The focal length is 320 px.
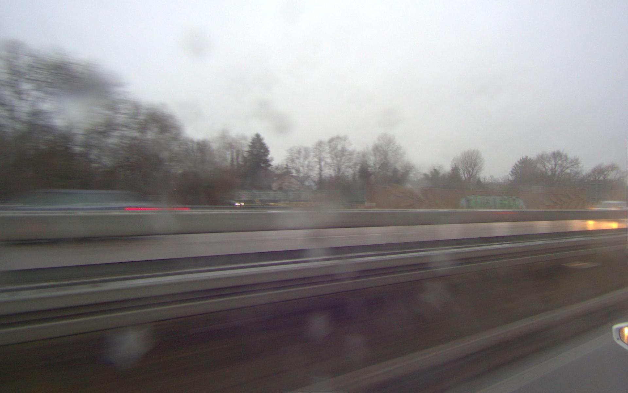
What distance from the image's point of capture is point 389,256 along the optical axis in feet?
12.6

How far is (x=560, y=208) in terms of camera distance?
6.20 m

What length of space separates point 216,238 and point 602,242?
7.59 meters

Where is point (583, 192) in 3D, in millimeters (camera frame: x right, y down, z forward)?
(40308, -941, 48566)

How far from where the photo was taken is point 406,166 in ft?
258

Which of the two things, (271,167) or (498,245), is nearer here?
(498,245)

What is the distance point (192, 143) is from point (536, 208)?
31.8 metres

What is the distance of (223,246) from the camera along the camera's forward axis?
120 inches

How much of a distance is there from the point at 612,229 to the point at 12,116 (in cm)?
4009

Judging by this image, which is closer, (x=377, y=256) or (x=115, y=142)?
(x=377, y=256)

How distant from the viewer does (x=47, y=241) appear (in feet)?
7.62

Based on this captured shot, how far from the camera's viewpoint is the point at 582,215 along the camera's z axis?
6947mm

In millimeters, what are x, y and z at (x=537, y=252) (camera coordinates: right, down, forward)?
(3673, 858, 5355)

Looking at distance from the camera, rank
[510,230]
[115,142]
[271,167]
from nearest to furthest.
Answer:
[510,230] < [115,142] < [271,167]

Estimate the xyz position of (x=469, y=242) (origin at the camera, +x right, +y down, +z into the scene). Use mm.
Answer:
(2449, 671, 5162)

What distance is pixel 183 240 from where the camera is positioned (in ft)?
9.07

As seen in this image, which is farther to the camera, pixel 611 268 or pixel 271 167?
pixel 271 167

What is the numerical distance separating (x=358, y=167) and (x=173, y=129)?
53.8m

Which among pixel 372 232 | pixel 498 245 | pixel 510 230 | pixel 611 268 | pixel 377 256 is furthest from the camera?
pixel 611 268

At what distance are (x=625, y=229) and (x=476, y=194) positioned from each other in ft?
142

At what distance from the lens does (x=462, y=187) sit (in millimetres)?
47460

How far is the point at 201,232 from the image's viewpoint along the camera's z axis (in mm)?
2885

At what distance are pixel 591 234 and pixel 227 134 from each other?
124ft
